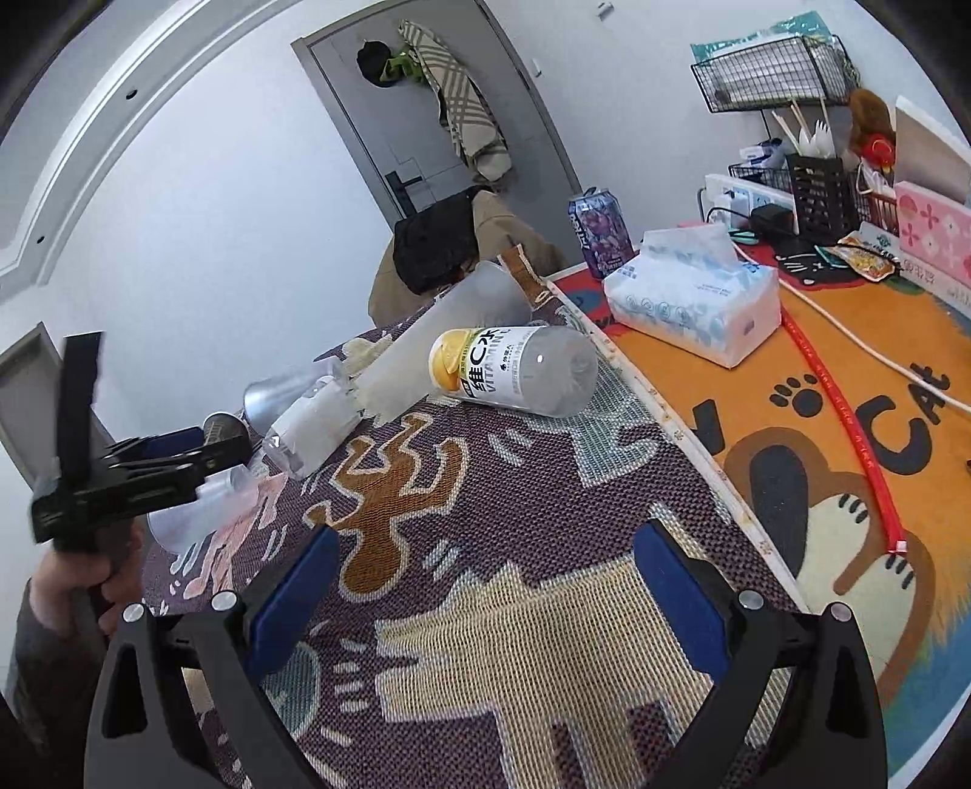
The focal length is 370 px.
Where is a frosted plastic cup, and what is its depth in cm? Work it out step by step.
Pixel: (487, 300)
Edge pixels: (358, 398), (516, 283)
Apparent size = √((516 - 358)² + (398 - 283)²) = 195 px
Physical size ≈ 19.6 cm
Distance = focal length × physical size / apparent size = 370 × 19.6 / 195 = 37.2 cm
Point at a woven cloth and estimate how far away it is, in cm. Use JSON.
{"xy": [490, 639], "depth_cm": 15.6}
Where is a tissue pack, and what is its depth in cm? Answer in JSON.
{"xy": [686, 291], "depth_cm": 23.5}
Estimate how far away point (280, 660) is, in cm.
6.5
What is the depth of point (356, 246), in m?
1.539
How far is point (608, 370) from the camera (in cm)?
27.8
